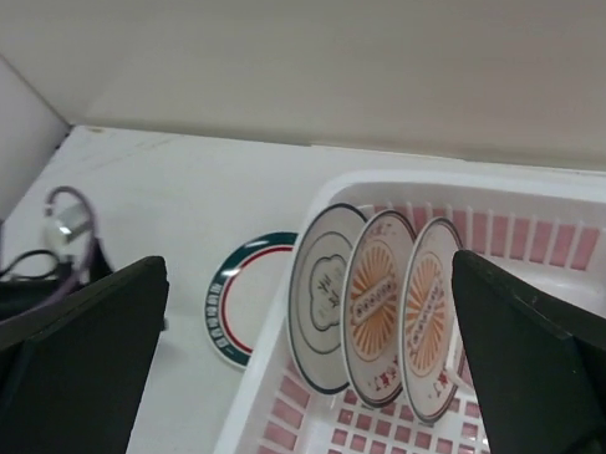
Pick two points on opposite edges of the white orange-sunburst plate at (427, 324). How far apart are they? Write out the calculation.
Actual size ~ 17.4 cm
Edges: (429, 223), (431, 422)
Size in the image = sqrt((431 - 429)**2 + (422 - 223)**2) = 199 px
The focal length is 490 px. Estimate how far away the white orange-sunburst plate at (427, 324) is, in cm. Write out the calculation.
Distance = focal length * actual size / size in the image = 490 * 17.4 / 199 = 42.8 cm
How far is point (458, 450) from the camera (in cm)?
45.2
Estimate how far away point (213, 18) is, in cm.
59.7
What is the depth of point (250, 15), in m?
0.575
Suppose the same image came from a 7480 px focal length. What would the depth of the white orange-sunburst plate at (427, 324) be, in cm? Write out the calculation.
Distance = focal length * actual size / size in the image = 7480 * 17.4 / 199 = 654.0 cm
